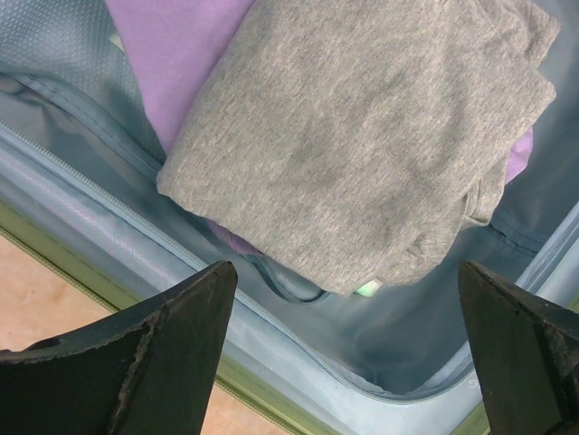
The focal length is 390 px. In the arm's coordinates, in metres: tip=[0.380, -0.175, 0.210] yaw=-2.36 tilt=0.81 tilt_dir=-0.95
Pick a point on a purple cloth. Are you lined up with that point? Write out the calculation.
Purple cloth: at (176, 32)
Spot straight below the gripper: (316, 232)
Offset right in the image ≈ -0.083 m
Offset up in the image ≈ 0.122 m
Image right, in the arm's axes = (cos(yaw), sin(yaw)) = (cos(-2.36), sin(-2.36)) = (-0.710, -0.704)
Image up, in the arm's axes = (-sin(yaw), cos(yaw)) = (0.704, -0.710)
Move = offset right × image right + offset up × image up = -0.083 × (-0.710, -0.704) + 0.122 × (0.704, -0.710) = (0.145, -0.028) m
New position = tip + move = (0.380, -0.175) + (0.145, -0.028) = (0.525, -0.203) m
Length of the move = √(0.145² + (-0.028)²) = 0.148 m
Lined up (within 0.02 m)? 0.148 ≥ 0.02, so no
